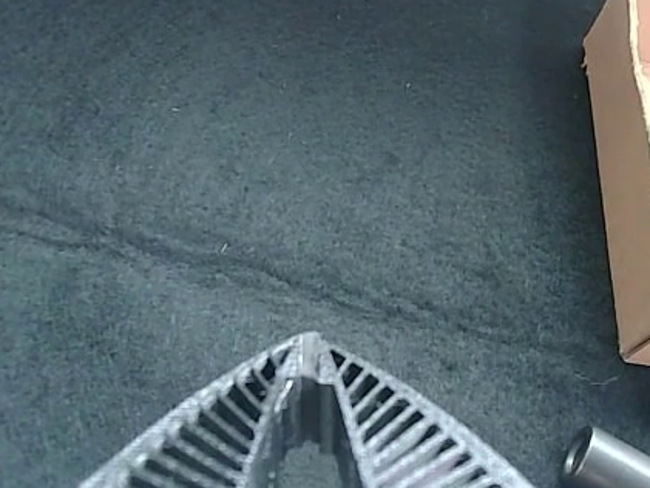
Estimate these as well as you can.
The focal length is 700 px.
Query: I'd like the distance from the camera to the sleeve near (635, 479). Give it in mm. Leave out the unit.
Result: 161
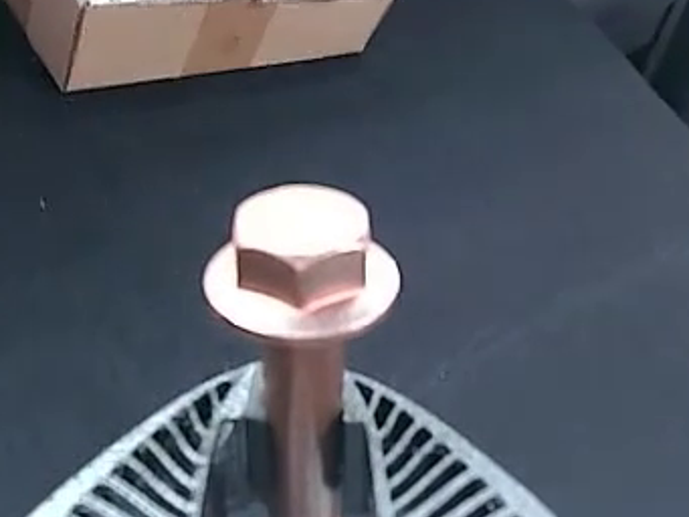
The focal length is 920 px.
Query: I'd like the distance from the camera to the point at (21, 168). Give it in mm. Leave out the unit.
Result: 382
